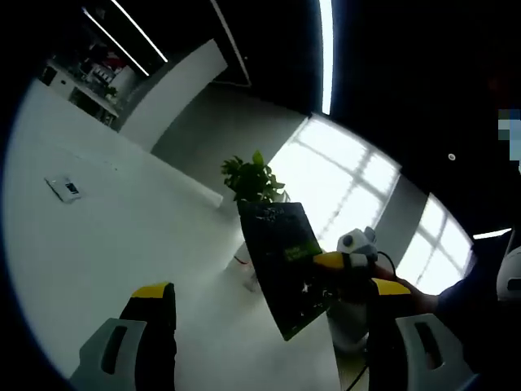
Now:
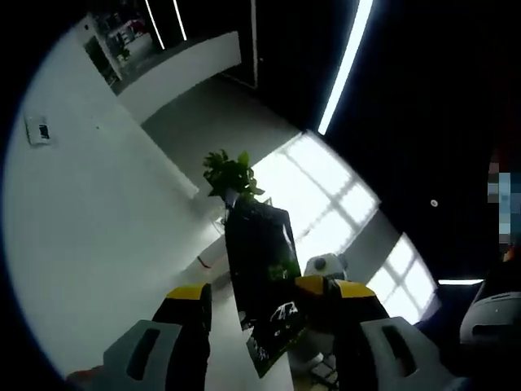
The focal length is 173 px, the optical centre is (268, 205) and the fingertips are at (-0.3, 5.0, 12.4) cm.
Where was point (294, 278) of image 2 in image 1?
[312, 256]
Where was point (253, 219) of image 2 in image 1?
[266, 217]
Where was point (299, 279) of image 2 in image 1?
[317, 257]
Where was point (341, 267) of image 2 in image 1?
[367, 240]
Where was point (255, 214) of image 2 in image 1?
[267, 212]
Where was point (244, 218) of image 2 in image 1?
[258, 218]
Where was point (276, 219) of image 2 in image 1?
[289, 212]
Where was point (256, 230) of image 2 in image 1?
[271, 226]
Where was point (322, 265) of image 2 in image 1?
[350, 241]
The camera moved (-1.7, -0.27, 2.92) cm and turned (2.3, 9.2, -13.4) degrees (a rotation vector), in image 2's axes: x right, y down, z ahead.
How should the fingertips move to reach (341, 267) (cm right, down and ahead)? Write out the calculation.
Match in image 1: (367, 240)
Lens distortion: too large to triangulate
Depth by eye ≈ 27.2 cm
Right of the camera ≈ 12.8 cm
Down from the camera ≈ 11.0 cm
From the fingertips = (right, down, depth) - fingertips = (12.8, 11.0, 27.2) - (-0.3, 5.0, 12.4) = (13.1, 6.0, 14.8) cm
Between the fingers? no
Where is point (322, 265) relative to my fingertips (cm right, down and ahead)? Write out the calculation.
Match in image 1: (350, 241)
Lens distortion: too large to triangulate
Depth by eye ≈ 28.5 cm
Right of the camera ≈ 9.6 cm
Down from the camera ≈ 10.7 cm
From the fingertips = (right, down, depth) - fingertips = (9.6, 10.7, 28.5) - (-0.3, 5.0, 12.4) = (9.9, 5.7, 16.1) cm
Between the fingers? no
